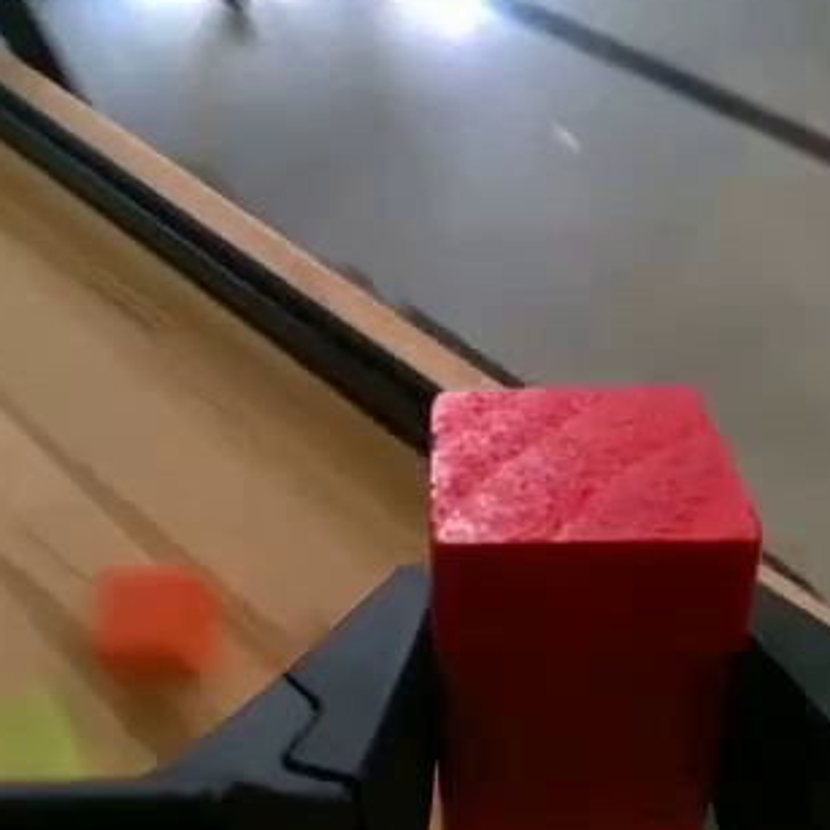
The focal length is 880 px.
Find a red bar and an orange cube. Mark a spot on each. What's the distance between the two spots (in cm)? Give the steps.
Red bar: pixel (596, 525), depth: about 7.9 cm
Orange cube: pixel (155, 617), depth: about 28.2 cm
Offset in the image plane: about 12.4 cm
Depth offset = 28.2 - 7.9 = 20.3 cm
Straight-line distance = sqrt(offset in the image plane^2 + depth offset^2) = sqrt(12.4^2 + 20.3^2) = 23.8 cm
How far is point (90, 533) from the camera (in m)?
0.335
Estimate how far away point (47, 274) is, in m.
0.408
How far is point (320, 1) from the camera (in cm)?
175.5
